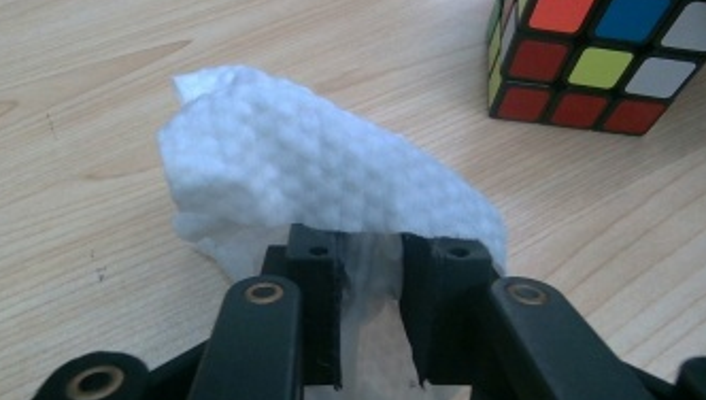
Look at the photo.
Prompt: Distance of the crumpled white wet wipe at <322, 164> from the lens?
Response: 8.6 cm

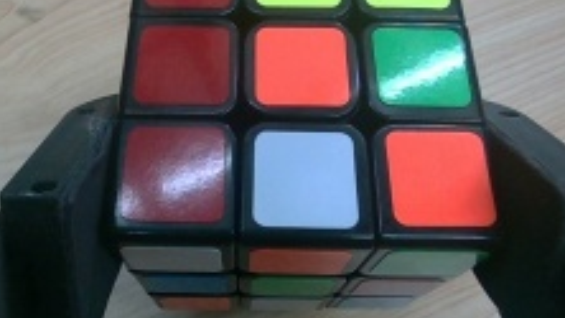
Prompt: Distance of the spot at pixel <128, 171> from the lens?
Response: 8.2 cm

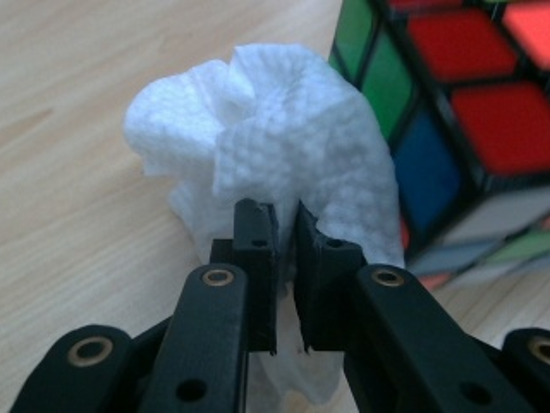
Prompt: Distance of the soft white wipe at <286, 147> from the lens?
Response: 8.6 cm

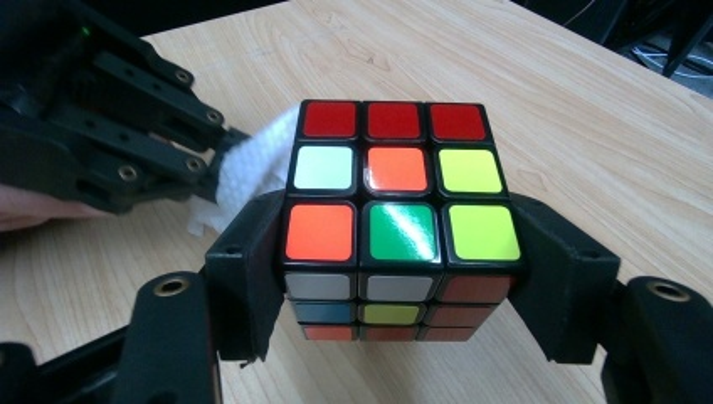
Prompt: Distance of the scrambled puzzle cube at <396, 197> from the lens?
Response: 8.7 cm

